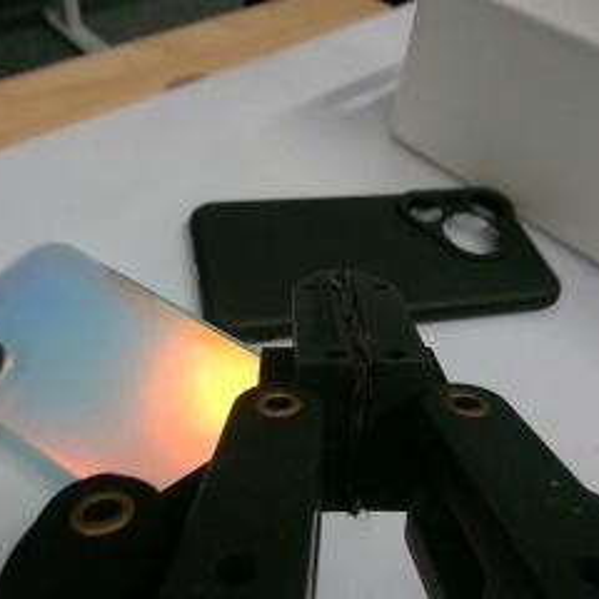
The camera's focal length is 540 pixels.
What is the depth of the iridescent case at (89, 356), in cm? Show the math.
Actual size ~ 7.3 cm
Edge pixels: (27, 457), (135, 283)
Size in pixels = sqrt((135 - 27)**2 + (457 - 283)**2) = 205 px
Depth = focal length * actual size / size in pixels = 540 * 7.3 / 205 = 19.2 cm
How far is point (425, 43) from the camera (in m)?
0.273
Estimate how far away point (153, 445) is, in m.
0.175
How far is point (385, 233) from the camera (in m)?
0.255
